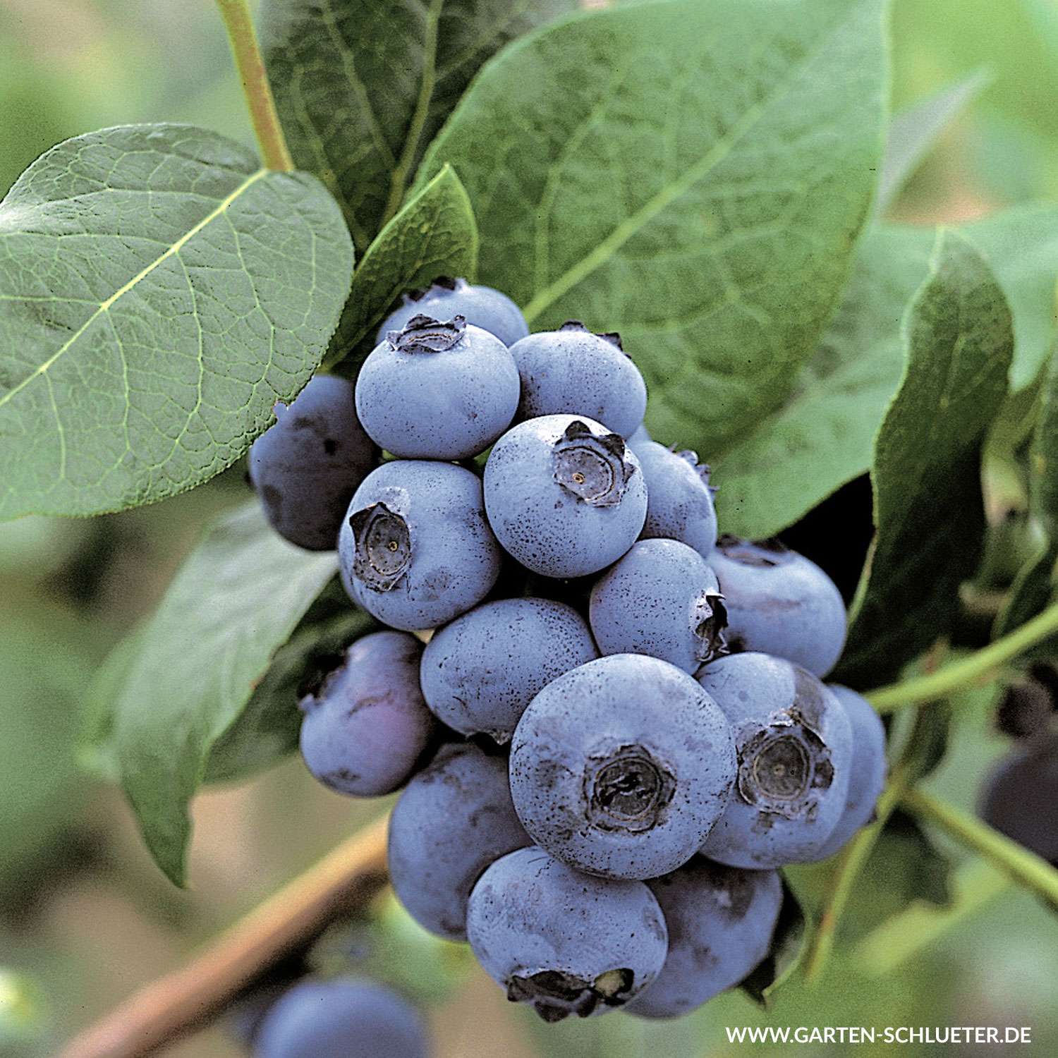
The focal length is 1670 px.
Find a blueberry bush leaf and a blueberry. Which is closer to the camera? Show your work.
Blueberry bush leaf: pixel (932, 463), depth: about 15.5 cm
Blueberry: pixel (622, 766), depth: about 11.6 cm
Compare the depths: 11.6 < 15.5
Closer: blueberry
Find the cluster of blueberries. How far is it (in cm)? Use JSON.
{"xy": [563, 660], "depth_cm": 12.4}
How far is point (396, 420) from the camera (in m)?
0.125
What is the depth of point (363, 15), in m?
0.164
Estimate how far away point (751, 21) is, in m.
0.163
